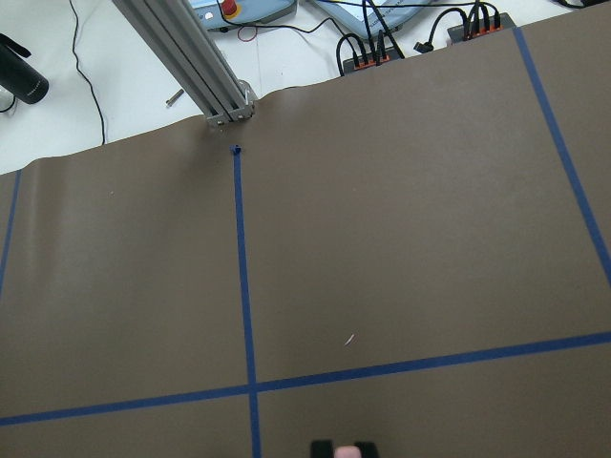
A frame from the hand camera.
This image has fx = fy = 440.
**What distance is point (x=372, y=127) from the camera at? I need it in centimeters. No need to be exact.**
about 58cm

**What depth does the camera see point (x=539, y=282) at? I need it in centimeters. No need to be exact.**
about 46cm

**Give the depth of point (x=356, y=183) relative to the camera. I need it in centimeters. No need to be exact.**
about 56cm

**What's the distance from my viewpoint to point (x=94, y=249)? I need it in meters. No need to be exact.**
about 0.64m

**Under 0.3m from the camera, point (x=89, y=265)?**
no

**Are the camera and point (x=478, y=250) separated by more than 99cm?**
no

